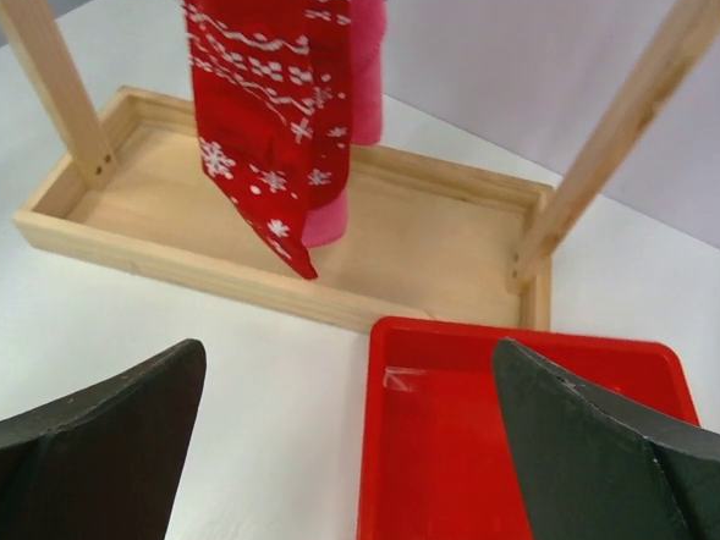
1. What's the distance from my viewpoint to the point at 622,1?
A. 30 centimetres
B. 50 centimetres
B
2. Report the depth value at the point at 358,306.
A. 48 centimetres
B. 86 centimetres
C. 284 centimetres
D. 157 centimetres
A
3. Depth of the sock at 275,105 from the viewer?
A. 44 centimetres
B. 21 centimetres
B
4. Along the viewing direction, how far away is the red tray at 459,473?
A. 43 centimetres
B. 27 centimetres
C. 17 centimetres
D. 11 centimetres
A
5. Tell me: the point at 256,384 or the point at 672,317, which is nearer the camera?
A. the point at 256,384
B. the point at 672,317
A
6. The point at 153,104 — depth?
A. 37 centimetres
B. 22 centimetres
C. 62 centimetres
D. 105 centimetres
C
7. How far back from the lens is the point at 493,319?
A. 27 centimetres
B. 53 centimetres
B
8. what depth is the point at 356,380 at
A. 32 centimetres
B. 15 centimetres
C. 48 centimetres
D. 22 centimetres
C
